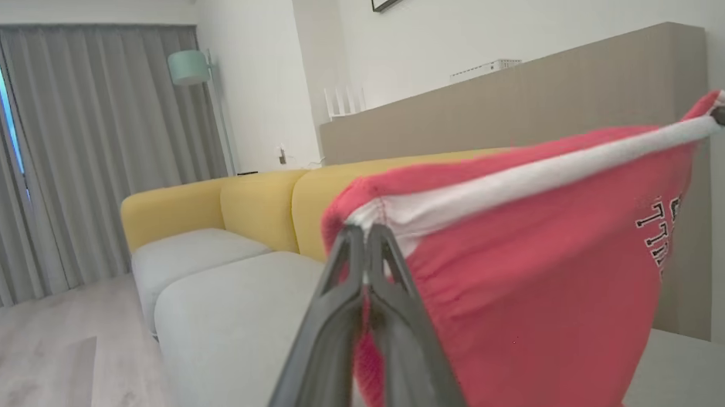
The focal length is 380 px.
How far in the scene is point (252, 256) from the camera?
161.7 centimetres

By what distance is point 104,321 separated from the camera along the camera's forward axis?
204.2 cm

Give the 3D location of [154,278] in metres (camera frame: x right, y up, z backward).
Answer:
(-0.889, -0.323, -1.593)

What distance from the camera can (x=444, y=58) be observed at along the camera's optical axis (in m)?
1.53

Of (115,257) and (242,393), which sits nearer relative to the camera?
(242,393)

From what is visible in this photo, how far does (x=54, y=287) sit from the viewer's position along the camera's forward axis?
2.79 metres

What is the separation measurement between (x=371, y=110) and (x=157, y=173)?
7.983 ft

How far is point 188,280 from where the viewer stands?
134.7 centimetres

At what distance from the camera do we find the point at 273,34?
212.1 centimetres

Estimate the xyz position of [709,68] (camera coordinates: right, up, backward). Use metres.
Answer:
(0.819, 0.319, -0.858)

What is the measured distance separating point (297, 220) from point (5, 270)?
2570mm

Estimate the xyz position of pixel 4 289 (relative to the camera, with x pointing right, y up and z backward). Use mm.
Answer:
(-2593, -624, -2618)

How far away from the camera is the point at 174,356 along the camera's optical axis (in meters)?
0.92

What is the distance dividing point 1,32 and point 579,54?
3.68 meters

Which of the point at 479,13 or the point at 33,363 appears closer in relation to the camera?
the point at 479,13

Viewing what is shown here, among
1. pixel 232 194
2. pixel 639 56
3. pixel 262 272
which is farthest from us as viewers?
pixel 232 194

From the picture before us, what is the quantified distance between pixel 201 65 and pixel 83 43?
99.4 cm

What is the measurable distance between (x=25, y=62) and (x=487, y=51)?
327.6 centimetres

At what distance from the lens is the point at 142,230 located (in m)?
2.44

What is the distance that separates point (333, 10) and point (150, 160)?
6.974 ft

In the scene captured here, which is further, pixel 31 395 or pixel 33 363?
pixel 33 363

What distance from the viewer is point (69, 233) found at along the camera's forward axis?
112.39 inches

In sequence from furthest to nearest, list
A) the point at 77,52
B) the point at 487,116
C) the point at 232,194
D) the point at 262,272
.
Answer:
the point at 77,52 → the point at 232,194 → the point at 262,272 → the point at 487,116
